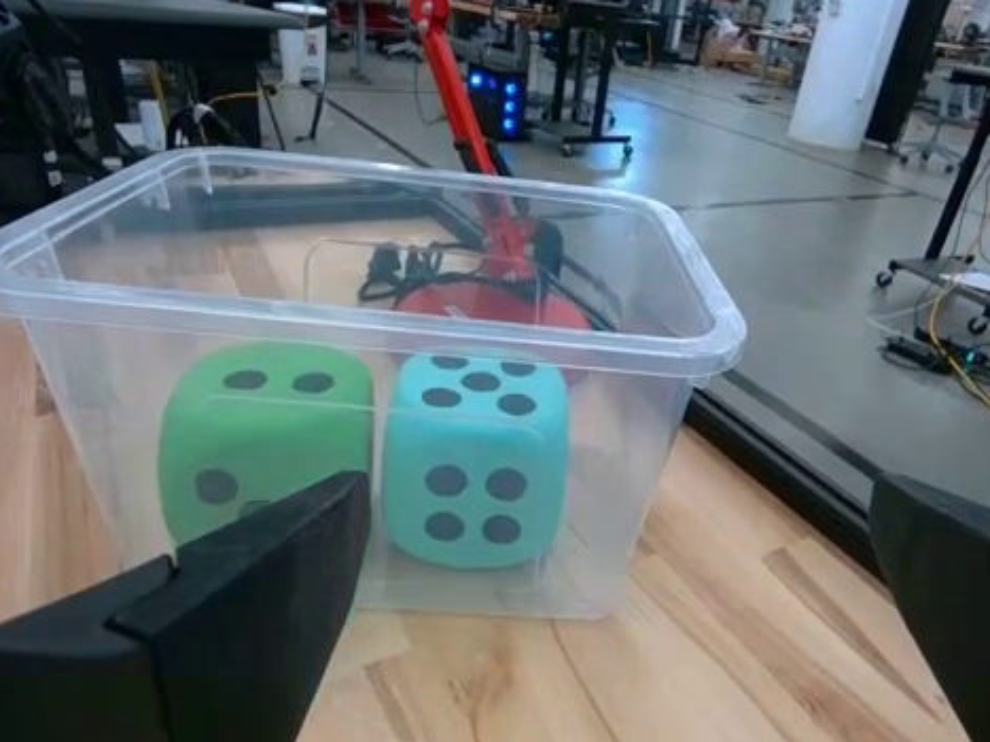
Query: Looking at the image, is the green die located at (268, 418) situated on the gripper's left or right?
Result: Left.
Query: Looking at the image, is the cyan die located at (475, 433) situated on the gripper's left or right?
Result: Left.
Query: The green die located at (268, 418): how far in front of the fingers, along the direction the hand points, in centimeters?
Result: ~12.0 centimeters.
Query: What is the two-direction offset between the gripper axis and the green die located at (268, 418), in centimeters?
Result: Left 11.0 centimeters; down 3.9 centimeters.
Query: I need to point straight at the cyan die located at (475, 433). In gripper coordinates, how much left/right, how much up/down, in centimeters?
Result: Left 3.9 centimeters; down 4.6 centimeters.
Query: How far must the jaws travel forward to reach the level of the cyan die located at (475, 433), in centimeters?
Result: ~12.4 centimeters.
